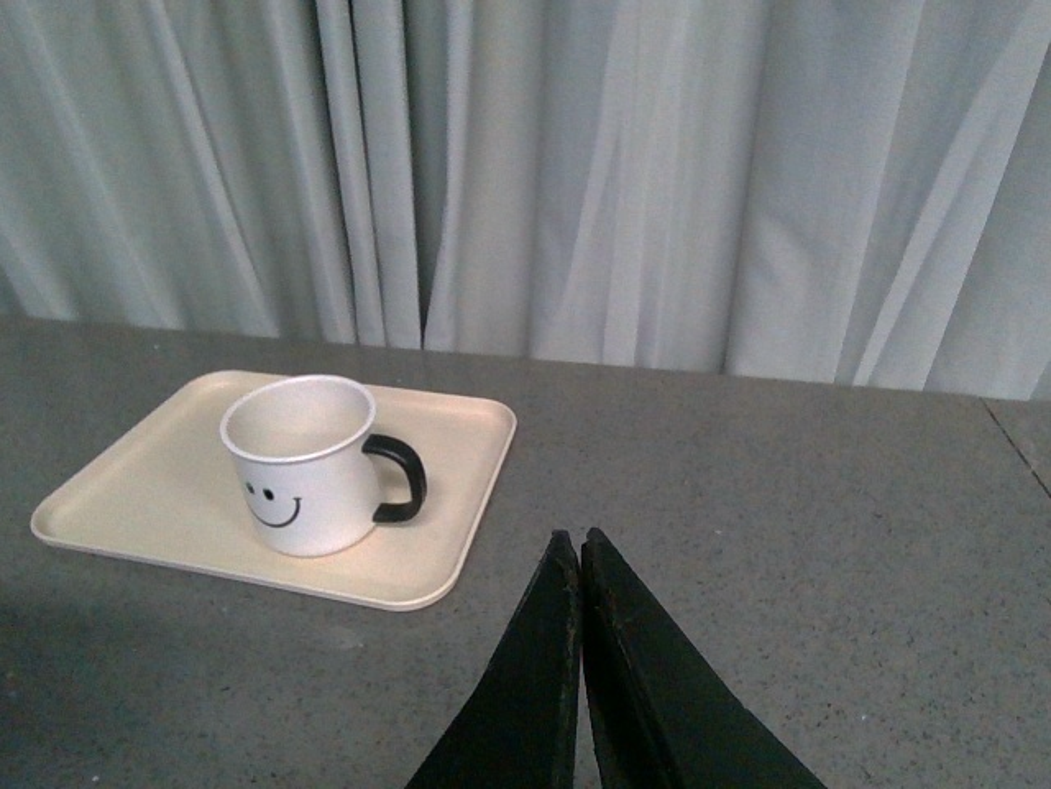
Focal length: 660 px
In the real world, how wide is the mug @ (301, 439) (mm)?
92 mm

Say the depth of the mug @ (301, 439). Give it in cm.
45.0 cm

